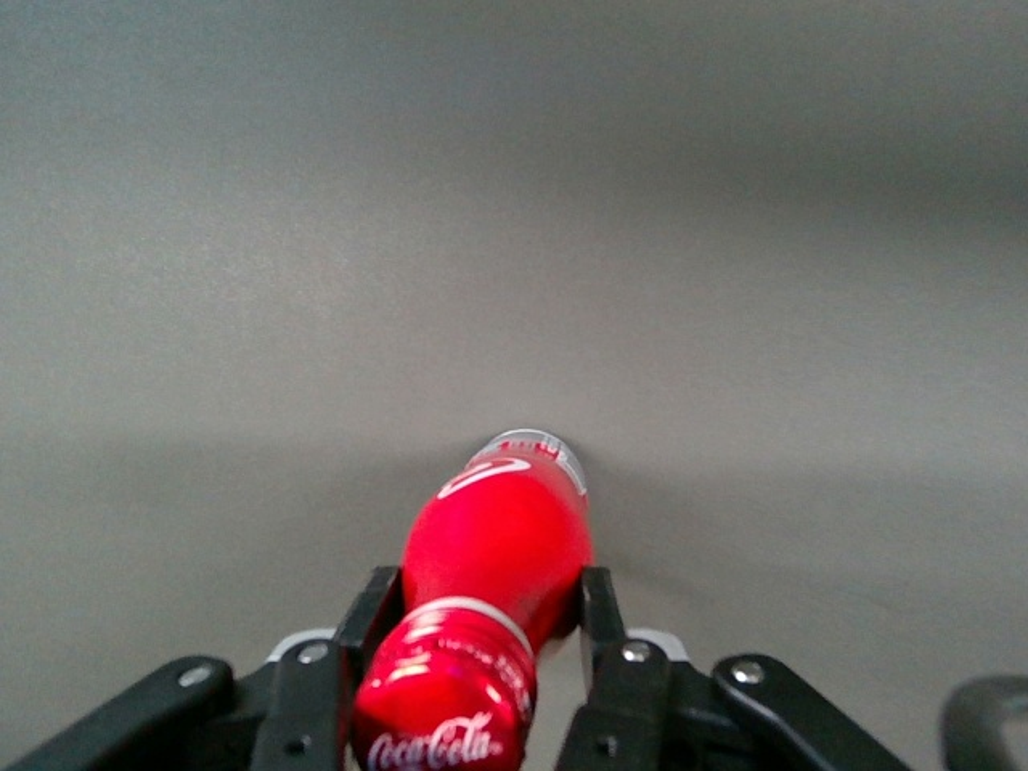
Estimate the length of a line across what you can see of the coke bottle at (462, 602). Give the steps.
Real span ≈ 3.9 cm
Opposite edges: (400, 582), (561, 635)
Apparent span = √((561 − 400)² + (635 − 582)²) = 169 px
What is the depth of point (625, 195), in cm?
26.8
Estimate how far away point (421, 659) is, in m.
0.10
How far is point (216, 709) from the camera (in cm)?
10.1
